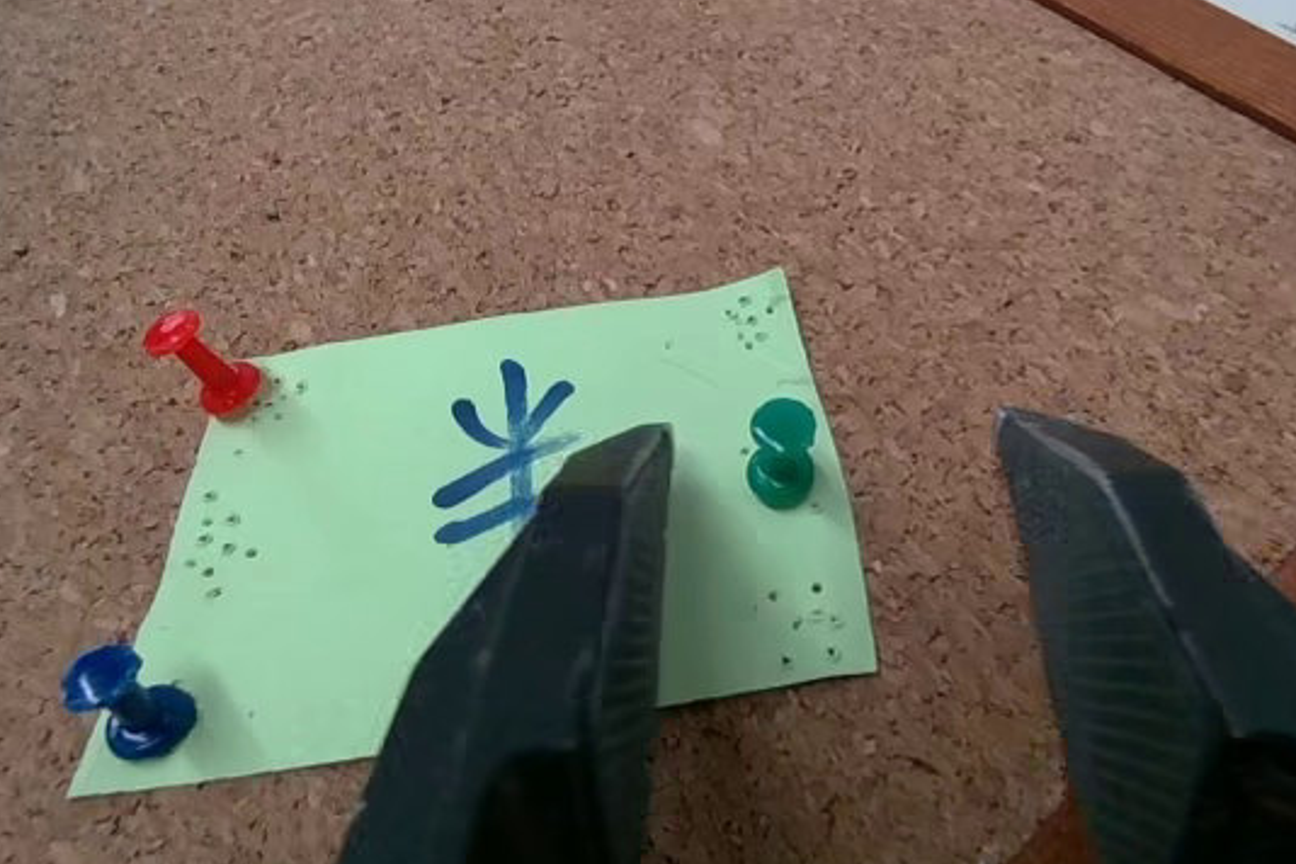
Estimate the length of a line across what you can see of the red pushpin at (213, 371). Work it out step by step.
True span ~ 1.4 cm
Edges: (160, 317), (249, 407)
Span in the image = sqrt((249 - 160)**2 + (407 - 317)**2) = 127 px
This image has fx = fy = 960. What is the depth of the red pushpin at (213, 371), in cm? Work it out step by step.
Depth = focal length * true span / span in the image = 960 * 1.4 / 127 = 10.6 cm
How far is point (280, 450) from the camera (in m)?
0.114
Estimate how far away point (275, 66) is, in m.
0.158
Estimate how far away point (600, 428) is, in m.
0.114
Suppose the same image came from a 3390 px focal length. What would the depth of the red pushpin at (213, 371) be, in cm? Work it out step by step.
Depth = focal length * true span / span in the image = 3390 * 1.4 / 127 = 37.4 cm
